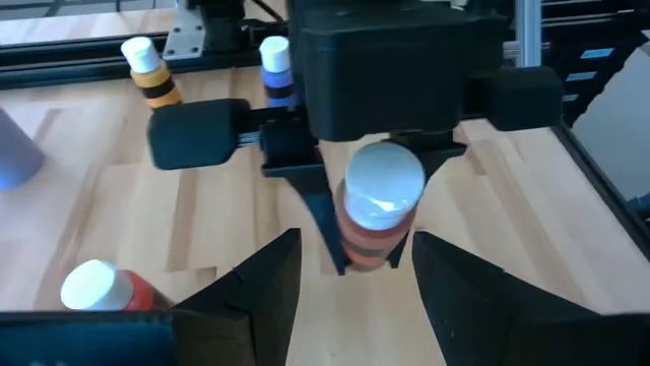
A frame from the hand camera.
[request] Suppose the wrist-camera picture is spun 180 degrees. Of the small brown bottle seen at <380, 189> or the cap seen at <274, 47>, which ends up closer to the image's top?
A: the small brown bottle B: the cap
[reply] A: the small brown bottle
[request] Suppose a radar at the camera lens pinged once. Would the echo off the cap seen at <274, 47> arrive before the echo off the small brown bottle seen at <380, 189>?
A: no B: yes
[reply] A: no
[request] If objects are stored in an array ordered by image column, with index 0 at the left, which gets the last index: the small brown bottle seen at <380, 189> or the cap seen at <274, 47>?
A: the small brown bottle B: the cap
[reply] A: the small brown bottle
